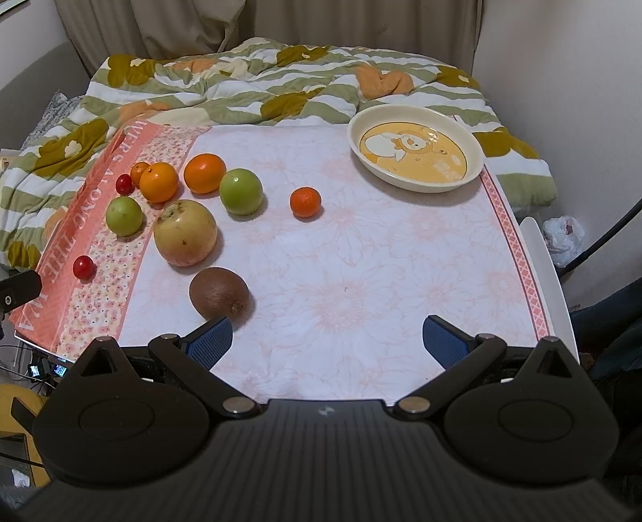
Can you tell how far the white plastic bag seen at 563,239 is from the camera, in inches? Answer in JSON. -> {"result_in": 25.6}
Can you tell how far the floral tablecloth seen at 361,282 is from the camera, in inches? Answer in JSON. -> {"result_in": 12.0}
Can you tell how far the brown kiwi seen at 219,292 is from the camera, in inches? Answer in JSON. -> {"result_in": 10.1}
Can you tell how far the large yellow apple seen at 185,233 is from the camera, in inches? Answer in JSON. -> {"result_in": 11.0}
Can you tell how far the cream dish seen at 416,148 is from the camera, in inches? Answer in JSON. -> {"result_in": 16.6}
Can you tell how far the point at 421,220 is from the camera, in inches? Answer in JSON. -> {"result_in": 13.7}
